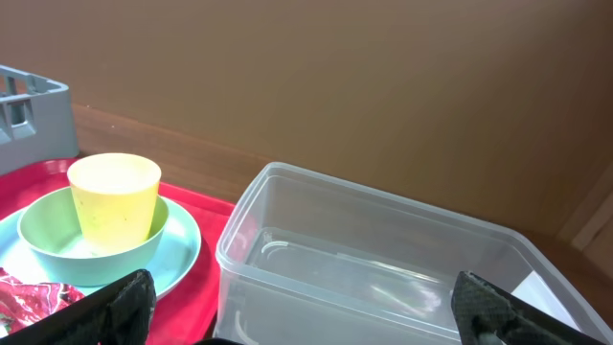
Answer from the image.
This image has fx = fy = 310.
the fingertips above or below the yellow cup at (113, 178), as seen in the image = below
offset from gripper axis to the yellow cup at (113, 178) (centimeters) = 17.3 left, then 5.0 down
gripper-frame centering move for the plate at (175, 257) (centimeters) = 13.3 left, then 14.2 down
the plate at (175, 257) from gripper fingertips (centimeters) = 26.6
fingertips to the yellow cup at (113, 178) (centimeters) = 25.4
